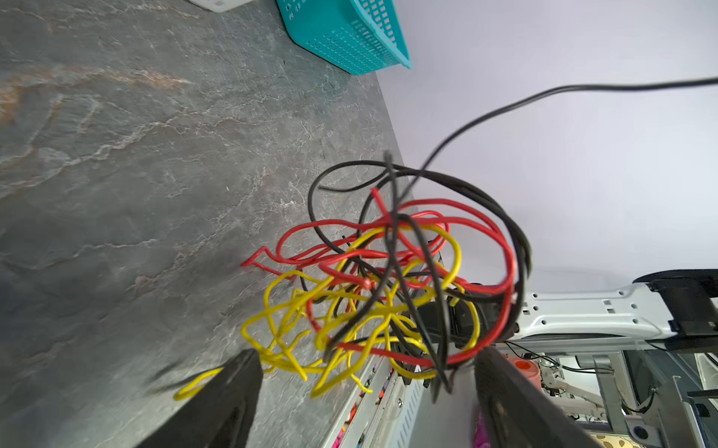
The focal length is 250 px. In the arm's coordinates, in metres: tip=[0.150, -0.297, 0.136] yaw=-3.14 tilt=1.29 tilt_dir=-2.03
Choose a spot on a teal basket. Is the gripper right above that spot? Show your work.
Teal basket: pixel (350, 31)
Going straight down, the gripper lands at: (185, 378)
Offset right in the picture ≈ 0.029 m
Offset up in the picture ≈ 0.354 m
Picture right, in the arm's axes = (cos(yaw), sin(yaw)) = (cos(-3.14), sin(-3.14)) = (-1.000, -0.002)
Picture up, in the arm's axes = (-sin(yaw), cos(yaw)) = (0.002, -1.000)
Move = offset right × picture right + offset up × picture up = 0.029 × (-1.000, -0.002) + 0.354 × (0.002, -1.000) = (-0.028, -0.354) m
Goal = tip + move = (0.150, -0.297) + (-0.028, -0.354) = (0.122, -0.651) m
Distance to move = √((-0.028)² + (-0.354)²) = 0.355 m
Lined up (within 0.02 m)? 0.355 ≥ 0.02, so no
